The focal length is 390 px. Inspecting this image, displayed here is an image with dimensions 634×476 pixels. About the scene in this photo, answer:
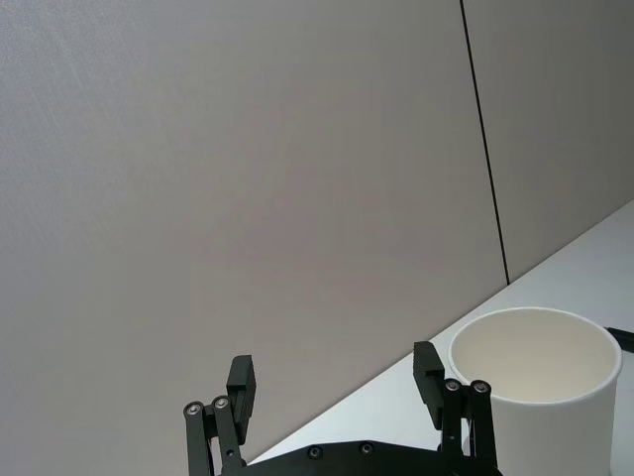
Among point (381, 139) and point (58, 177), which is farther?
point (381, 139)

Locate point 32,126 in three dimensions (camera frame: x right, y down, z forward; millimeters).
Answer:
(-183, -67, 247)

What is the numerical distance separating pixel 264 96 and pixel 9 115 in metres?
0.171

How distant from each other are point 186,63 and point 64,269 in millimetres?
168

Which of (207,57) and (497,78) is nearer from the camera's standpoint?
(207,57)

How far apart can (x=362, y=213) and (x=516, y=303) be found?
23.3cm

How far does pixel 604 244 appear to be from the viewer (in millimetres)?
534

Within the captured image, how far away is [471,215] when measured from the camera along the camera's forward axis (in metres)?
0.449

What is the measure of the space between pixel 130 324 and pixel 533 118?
49.6 cm

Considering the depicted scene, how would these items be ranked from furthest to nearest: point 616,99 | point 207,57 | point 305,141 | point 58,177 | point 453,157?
point 616,99, point 453,157, point 305,141, point 207,57, point 58,177

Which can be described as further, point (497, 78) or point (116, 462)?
point (497, 78)

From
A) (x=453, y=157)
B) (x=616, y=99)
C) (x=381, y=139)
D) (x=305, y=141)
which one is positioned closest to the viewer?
(x=305, y=141)

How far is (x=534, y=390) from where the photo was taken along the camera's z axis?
26.0cm

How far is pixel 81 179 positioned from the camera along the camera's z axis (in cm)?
26.2

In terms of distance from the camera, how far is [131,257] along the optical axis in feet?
0.926

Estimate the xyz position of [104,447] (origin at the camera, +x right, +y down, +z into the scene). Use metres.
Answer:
(-0.160, 0.161, 0.288)

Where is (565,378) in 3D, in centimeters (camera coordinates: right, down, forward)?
(15.9, 9.4, 24.9)

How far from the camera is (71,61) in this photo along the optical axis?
253mm

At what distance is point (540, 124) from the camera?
488 millimetres

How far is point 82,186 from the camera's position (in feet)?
0.863

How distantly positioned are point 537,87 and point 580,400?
1.368 ft

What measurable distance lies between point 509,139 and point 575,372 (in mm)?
305

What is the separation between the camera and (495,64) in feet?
1.434
